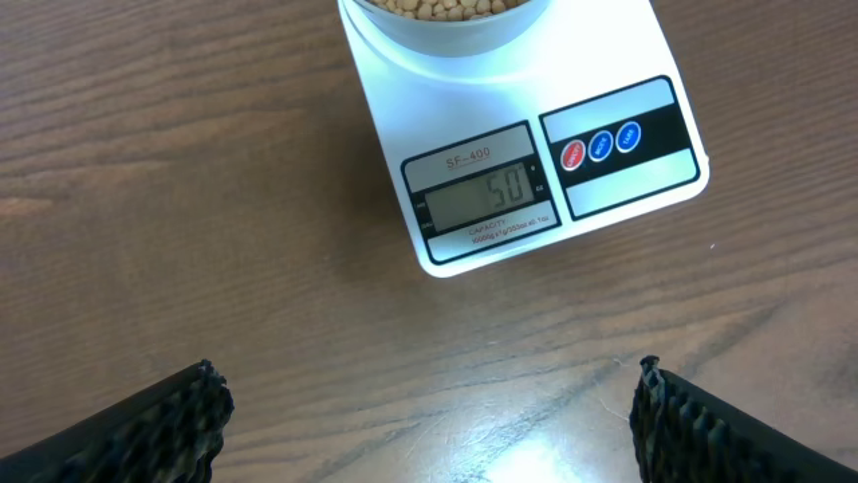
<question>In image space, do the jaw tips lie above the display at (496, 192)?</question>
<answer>No.</answer>
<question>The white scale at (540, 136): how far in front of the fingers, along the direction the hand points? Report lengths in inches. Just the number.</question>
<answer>5.8</answer>
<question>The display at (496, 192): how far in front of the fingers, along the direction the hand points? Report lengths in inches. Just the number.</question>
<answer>5.3</answer>
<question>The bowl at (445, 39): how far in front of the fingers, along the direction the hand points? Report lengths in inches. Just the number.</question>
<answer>5.1</answer>
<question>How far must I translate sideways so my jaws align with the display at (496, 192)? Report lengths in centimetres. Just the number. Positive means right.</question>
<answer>+3.2</answer>
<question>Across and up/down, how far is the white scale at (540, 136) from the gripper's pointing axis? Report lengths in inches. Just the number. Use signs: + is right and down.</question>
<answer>+2.1, -1.0</answer>
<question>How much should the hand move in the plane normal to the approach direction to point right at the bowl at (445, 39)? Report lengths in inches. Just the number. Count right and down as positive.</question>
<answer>+0.2, -2.7</answer>
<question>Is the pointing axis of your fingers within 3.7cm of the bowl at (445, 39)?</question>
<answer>No.</answer>
